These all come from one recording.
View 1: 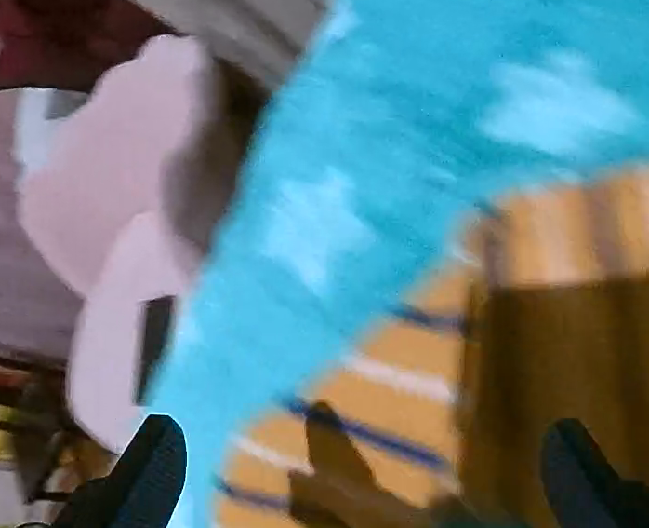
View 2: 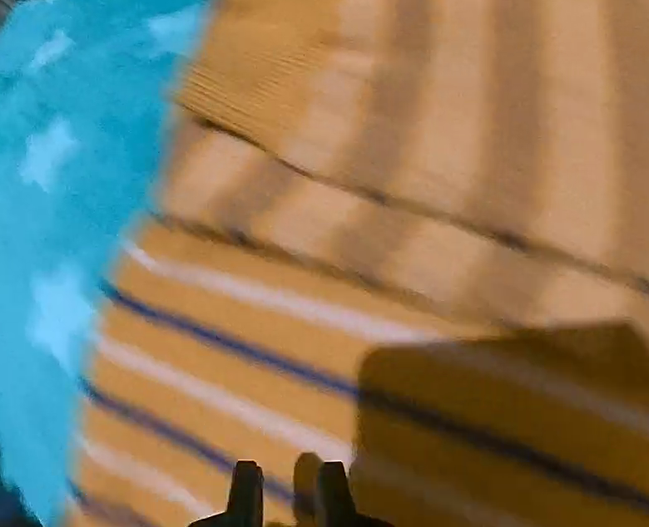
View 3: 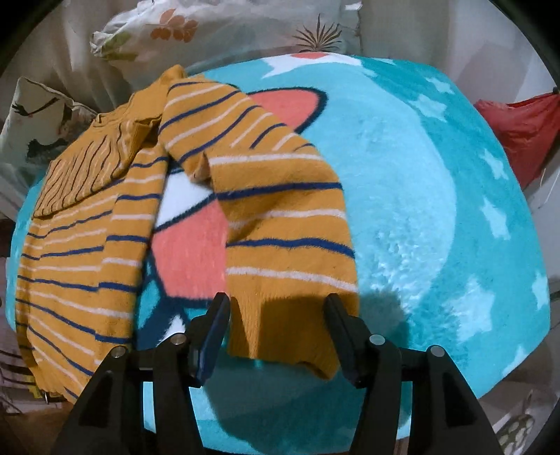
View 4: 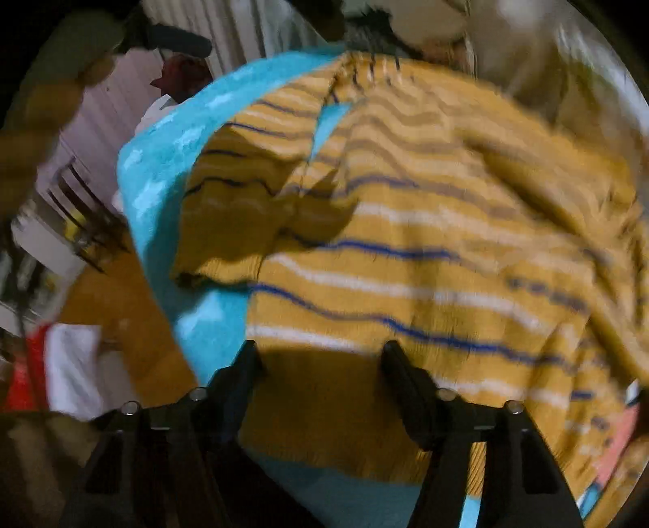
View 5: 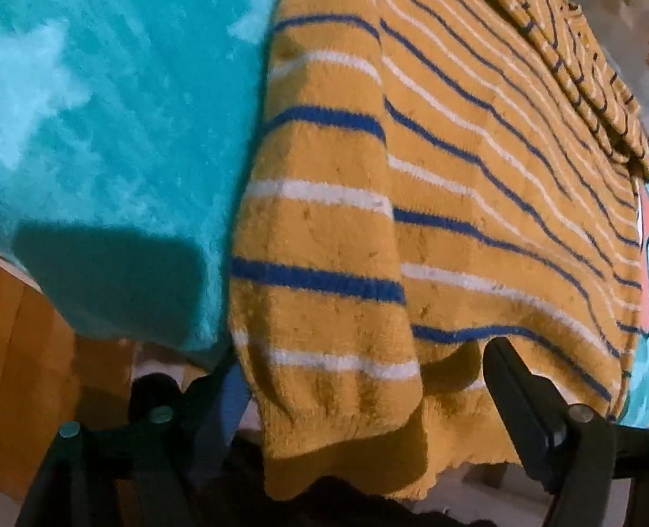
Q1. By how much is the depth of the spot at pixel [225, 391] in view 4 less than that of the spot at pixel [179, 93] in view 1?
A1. 61.3 centimeters

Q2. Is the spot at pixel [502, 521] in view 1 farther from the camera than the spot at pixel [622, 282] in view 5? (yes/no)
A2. no

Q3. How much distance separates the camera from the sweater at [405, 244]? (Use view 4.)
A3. 12.9 centimeters

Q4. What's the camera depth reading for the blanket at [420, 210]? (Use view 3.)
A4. 13.6 centimeters

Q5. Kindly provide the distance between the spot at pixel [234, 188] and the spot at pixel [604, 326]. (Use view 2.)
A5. 14.3 centimeters

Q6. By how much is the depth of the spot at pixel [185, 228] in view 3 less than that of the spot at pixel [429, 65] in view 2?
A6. 2.6 centimeters

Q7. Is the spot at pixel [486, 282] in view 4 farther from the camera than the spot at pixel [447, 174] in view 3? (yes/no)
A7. no

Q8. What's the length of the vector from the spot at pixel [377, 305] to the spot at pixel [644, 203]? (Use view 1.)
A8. 10.2 centimeters

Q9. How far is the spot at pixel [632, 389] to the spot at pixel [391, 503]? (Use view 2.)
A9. 8.5 centimeters

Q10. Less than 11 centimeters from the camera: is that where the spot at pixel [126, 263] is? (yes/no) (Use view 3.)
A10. no

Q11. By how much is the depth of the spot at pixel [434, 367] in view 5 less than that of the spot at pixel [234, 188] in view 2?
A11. 7.8 centimeters

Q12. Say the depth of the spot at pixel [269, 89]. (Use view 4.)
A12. 29.7 centimeters

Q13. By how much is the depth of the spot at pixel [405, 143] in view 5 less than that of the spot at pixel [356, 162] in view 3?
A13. 3.8 centimeters

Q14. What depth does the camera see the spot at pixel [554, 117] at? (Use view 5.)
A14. 19.7 centimeters

